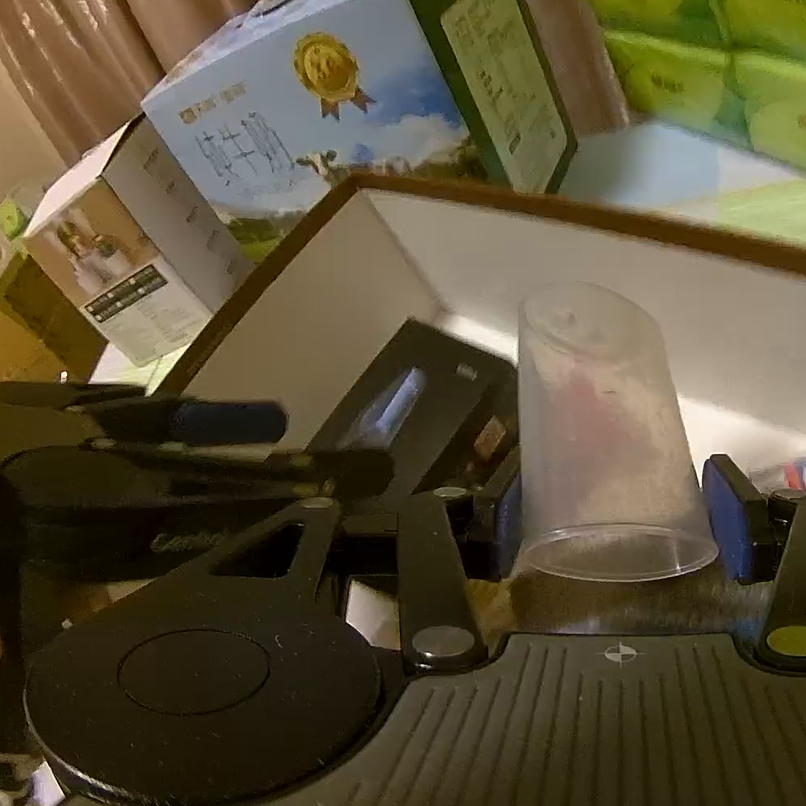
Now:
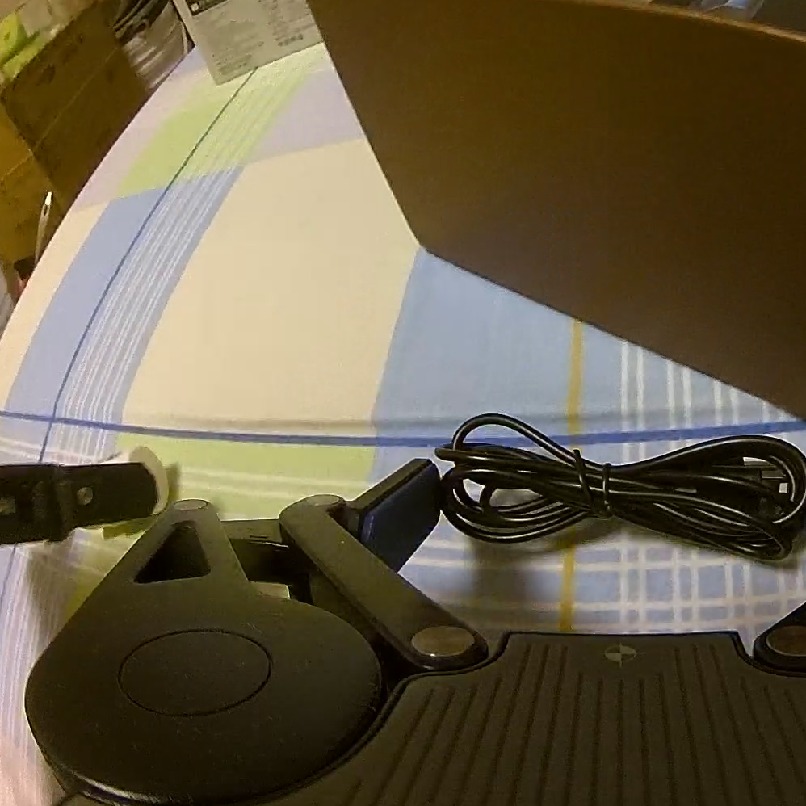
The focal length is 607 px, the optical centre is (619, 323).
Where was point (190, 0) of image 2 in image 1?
[93, 312]
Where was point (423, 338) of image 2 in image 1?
hidden
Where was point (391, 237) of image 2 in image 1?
hidden
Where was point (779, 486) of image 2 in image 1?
out of view
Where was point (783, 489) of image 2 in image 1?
out of view
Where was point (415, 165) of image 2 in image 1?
hidden
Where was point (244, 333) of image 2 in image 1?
hidden
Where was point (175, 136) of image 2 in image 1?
hidden
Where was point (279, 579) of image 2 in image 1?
on the gripper
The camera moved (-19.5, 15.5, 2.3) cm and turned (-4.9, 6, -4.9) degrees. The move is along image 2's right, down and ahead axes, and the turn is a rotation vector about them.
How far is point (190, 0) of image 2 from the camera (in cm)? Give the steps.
In image 1: (93, 312)
Lens distortion: too large to triangulate
Depth ≈ 31.5 cm
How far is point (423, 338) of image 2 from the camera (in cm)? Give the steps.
In image 1: hidden, so can't triangulate
Depth ≈ 21.1 cm
